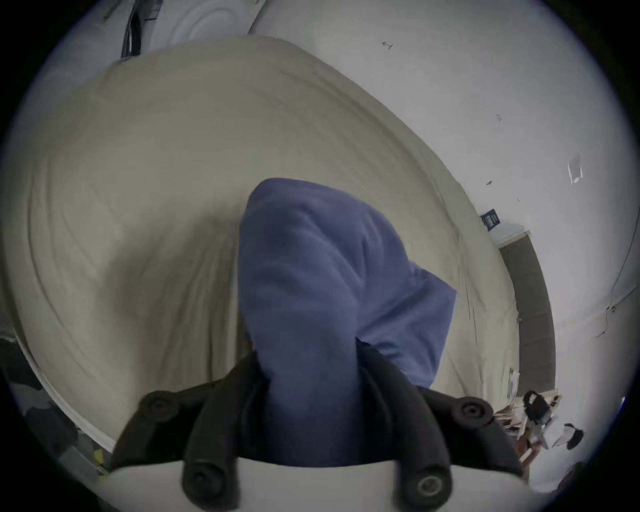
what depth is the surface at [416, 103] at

The depth is 64.5 cm.

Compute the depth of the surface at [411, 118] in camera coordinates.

The camera is 72.0 cm from the surface at [411, 118].

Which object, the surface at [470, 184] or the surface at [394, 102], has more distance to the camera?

The surface at [470, 184] is deeper.

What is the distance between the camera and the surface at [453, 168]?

Roughly 84.9 cm from the viewpoint.

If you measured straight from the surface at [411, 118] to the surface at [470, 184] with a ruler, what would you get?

I get 56.1 cm.

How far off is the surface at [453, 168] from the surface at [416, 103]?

Straight line: 43.5 cm.

